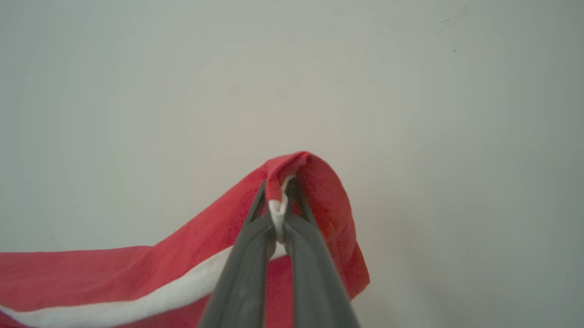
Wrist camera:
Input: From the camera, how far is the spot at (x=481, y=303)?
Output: It's roughly 263 mm from the lens.
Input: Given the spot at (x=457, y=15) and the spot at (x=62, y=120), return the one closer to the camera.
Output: The spot at (x=457, y=15) is the nearer one.
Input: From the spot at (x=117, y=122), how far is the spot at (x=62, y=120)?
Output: They're about 129 mm apart.
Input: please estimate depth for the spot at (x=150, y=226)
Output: That's 468 mm.
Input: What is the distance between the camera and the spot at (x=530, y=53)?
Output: Estimated at 221 mm.
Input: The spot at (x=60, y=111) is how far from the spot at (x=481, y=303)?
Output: 726 mm
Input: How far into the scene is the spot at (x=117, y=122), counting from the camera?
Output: Approximately 430 mm.
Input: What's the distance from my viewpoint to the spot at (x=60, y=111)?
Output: Somewhere near 450 mm.
